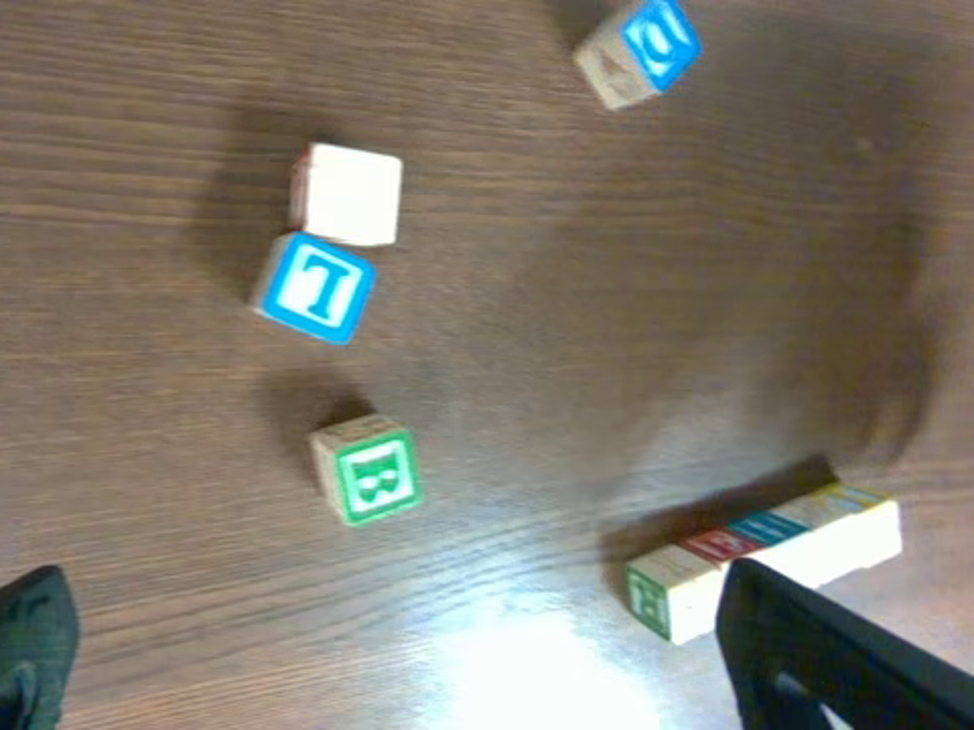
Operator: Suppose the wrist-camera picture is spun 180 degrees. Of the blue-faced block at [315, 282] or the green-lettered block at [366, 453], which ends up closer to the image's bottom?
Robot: the blue-faced block
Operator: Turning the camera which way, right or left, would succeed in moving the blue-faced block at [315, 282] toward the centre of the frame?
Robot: left
